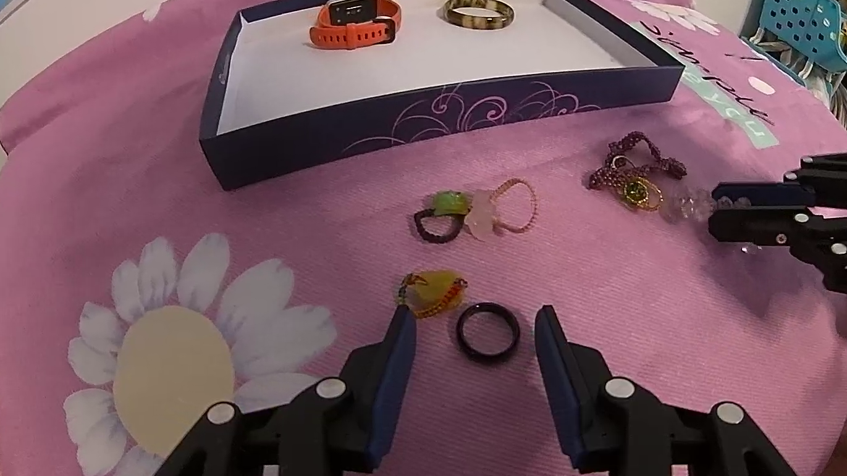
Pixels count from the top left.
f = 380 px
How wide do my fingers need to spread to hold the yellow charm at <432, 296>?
16 millimeters
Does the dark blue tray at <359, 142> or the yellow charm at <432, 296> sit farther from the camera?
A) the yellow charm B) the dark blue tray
B
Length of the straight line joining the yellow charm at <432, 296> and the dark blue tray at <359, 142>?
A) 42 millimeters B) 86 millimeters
B
